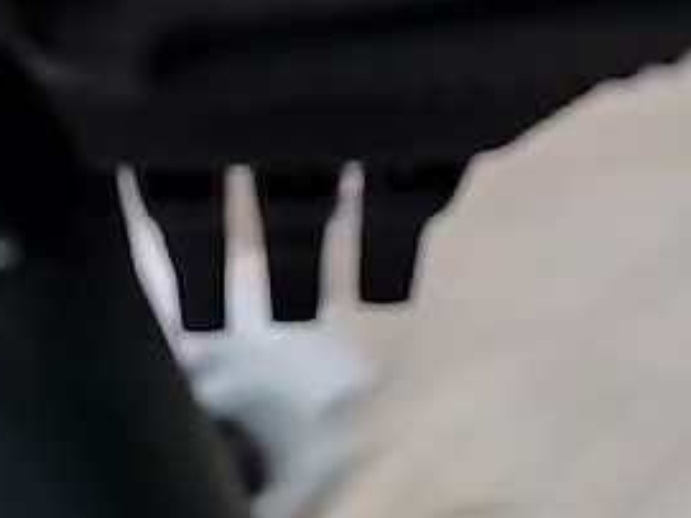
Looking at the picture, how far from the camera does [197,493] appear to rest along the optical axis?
0.241 feet

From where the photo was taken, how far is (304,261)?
0.417ft

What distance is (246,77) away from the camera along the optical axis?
64 mm

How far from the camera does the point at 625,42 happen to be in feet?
0.222

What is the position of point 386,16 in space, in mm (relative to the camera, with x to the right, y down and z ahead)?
(3, -19, 63)

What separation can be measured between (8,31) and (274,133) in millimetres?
24

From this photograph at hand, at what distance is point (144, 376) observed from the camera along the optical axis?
0.069 metres

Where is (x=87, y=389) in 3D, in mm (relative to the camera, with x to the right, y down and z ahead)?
(-22, 11, 62)

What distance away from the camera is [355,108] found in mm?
71

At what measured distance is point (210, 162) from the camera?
0.246 ft

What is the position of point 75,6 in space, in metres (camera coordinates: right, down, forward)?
(-0.020, -0.018, 0.057)

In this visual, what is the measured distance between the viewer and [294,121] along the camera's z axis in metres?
0.071

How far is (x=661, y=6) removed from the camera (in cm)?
6.4
